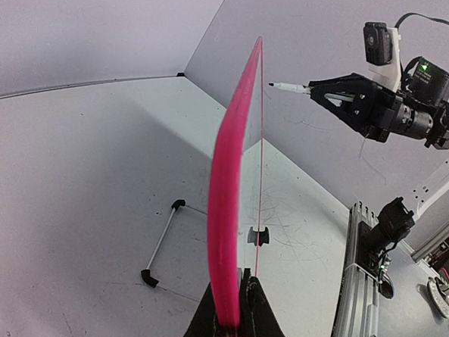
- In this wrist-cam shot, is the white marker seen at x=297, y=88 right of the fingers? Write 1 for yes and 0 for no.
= 1
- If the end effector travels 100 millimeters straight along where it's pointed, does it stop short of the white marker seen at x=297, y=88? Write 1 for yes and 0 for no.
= 1
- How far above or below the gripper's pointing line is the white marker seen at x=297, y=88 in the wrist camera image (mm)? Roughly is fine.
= up: 32
